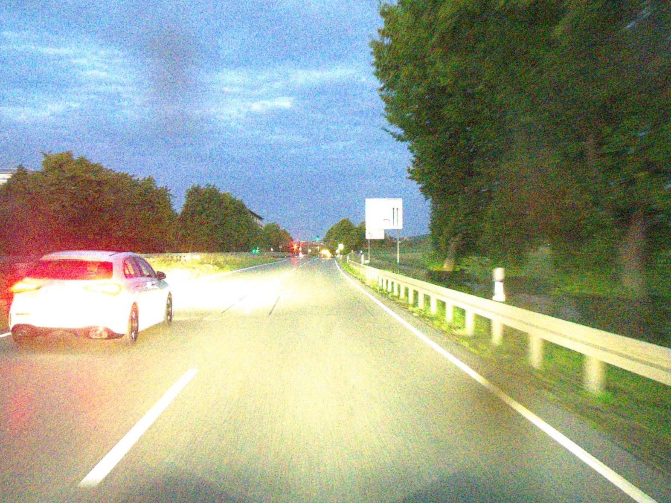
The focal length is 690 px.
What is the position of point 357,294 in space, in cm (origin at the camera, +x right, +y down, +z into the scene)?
(73, 139, 2356)

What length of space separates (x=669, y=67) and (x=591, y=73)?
2.57 metres

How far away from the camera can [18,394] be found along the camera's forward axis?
22.9 feet

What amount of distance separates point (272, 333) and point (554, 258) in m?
6.05

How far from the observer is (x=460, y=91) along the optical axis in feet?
71.3

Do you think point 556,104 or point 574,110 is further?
point 556,104

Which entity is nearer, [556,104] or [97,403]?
[97,403]

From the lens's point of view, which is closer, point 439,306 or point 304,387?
point 304,387

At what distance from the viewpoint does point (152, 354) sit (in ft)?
32.0

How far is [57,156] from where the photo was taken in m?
58.5

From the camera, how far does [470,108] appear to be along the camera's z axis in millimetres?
21192

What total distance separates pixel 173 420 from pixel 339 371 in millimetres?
3098

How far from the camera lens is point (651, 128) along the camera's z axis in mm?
11356

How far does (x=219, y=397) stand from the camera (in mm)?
7055

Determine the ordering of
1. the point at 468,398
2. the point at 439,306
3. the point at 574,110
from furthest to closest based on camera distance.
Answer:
1. the point at 439,306
2. the point at 574,110
3. the point at 468,398

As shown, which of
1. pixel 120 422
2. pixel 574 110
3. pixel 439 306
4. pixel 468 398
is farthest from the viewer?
pixel 439 306

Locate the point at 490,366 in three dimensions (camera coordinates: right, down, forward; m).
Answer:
(2.05, 1.46, 9.20)

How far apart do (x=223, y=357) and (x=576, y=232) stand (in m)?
8.44

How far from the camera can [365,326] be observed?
13.7 m

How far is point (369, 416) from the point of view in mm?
6388

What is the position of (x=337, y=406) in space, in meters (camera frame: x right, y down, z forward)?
(0.02, 1.44, 6.69)

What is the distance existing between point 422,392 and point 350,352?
3022 mm

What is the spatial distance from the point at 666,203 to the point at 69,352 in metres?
9.22
